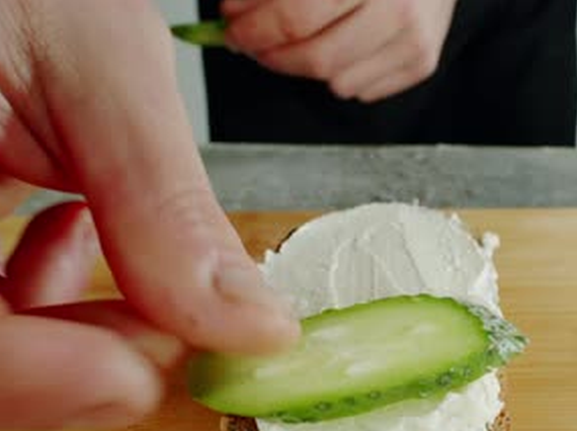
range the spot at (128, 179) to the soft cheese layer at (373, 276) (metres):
0.082
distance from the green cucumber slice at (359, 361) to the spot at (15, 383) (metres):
0.069
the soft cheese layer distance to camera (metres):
0.274
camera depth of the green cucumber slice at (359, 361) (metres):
0.227
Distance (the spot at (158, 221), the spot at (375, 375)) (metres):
0.051
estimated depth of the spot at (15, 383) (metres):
0.179
